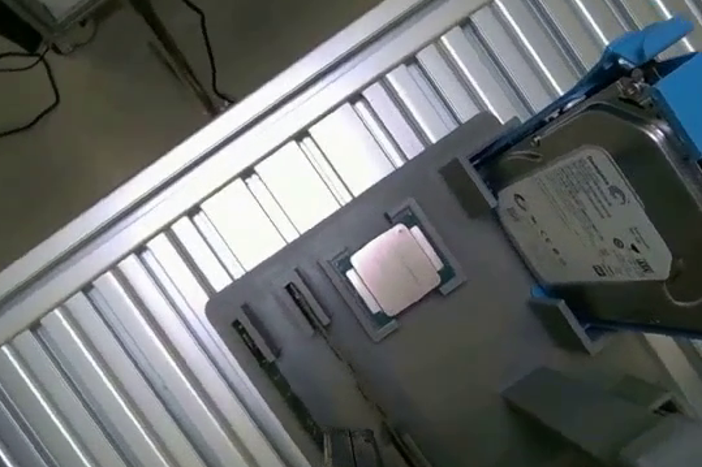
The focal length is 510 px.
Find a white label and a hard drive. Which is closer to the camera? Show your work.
White label: at (572, 216), depth ≈ 22.2 cm
Hard drive: at (688, 249), depth ≈ 17.2 cm
Compare the depths: 17.2 < 22.2
Answer: hard drive
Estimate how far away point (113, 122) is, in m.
1.179
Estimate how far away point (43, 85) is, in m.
1.185
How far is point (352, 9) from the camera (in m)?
1.134
